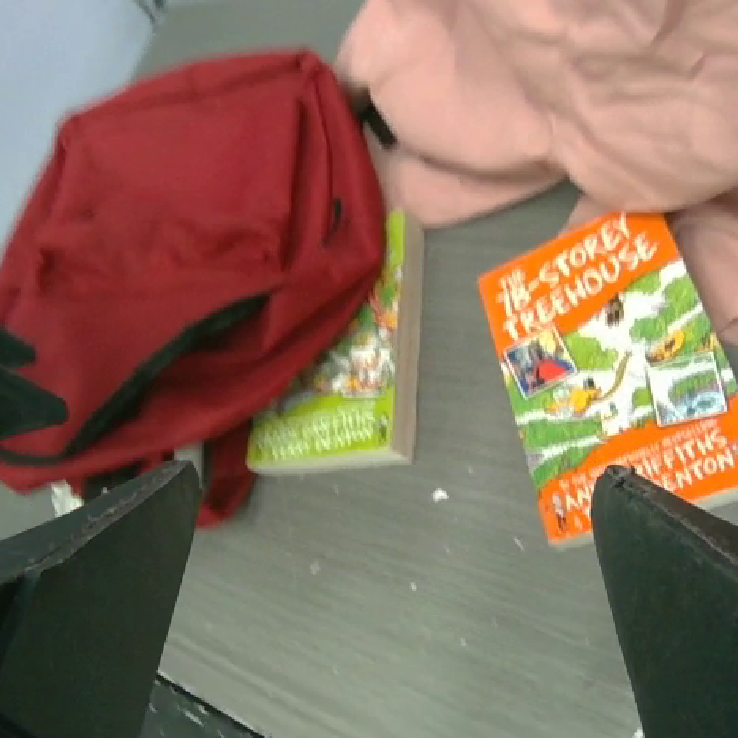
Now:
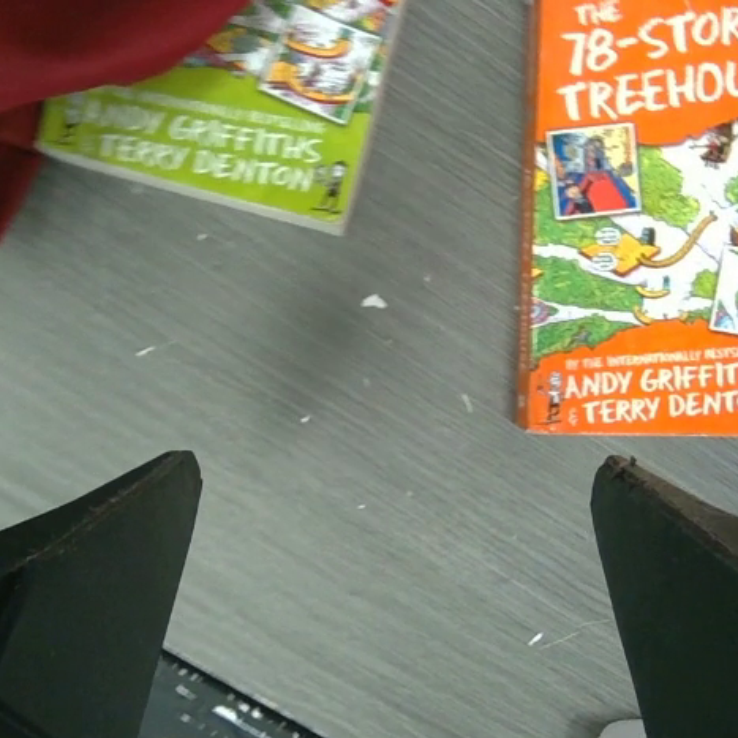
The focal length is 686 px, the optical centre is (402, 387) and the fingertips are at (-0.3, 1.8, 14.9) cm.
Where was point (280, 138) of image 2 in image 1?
[354, 417]
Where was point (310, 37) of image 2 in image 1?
[361, 361]
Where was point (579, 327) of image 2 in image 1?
[561, 459]
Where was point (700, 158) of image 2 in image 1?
[605, 324]
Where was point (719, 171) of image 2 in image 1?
[621, 326]
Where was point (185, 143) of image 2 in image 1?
[311, 438]
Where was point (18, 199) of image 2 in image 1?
[240, 494]
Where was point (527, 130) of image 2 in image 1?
[495, 357]
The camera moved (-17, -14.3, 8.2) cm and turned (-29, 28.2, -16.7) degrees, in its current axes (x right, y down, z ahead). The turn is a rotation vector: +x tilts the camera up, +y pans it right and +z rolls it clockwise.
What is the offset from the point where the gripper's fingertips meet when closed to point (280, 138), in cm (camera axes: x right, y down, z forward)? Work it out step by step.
Same point in image 1: (354, 417)
Lens distortion: small
Without the rotation = (354, 417) rotated by (29, -28.2, 16.7) degrees = (-14, -74)
Shift in x = -14 - 280 = -294 px
Pixels from centre = -14 - 402 = -416 px
Depth = (focal length × move right - pixels from centre × move ahead) / shift = (686 × (-17) - (-416) × 8.2) / (-294) = (-11662 - (-3411.2)) / (-294) = -8250.8 / (-294) = 28.1 cm
Right of the camera = (x - centre x) × depth / focal length = (280 - 402) × 28.1 / 686 = -5.0 cm
Down from the camera = (y - centre y) × depth / focal length = (138 - 387) × 28.1 / 686 = -10.2 cm
From the fingertips = (right, down, depth) - fingertips = (-5.0, -10.2, 28.1) - (-0.3, 1.8, 14.9) = (-4.7, -12.0, 13.2) cm
Between the fingers? no
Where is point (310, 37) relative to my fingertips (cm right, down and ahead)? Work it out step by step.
Same point in image 1: (361, 361)
Lens distortion: small
Without the rotation = (361, 361) rotated by (29, -28.2, 16.7) degrees = (8, -156)
Shift in x = 8 - 310 = -302 px
Pixels from centre = 8 - 402 = -394 px
Depth = (focal length × move right - pixels from centre × move ahead) / shift = (686 × (-17) - (-394) × 8.2) / (-302) = (-11662 - (-3230.8)) / (-302) = -8431.2 / (-302) = 27.9 cm
Right of the camera = (x - centre x) × depth / focal length = (310 - 402) × 27.9 / 686 = -3.7 cm
Down from the camera = (y - centre y) × depth / focal length = (37 - 387) × 27.9 / 686 = -14.2 cm
From the fingertips = (right, down, depth) - fingertips = (-3.7, -14.2, 27.9) - (-0.3, 1.8, 14.9) = (-3.4, -16.0, 13.0) cm
Between the fingers? no
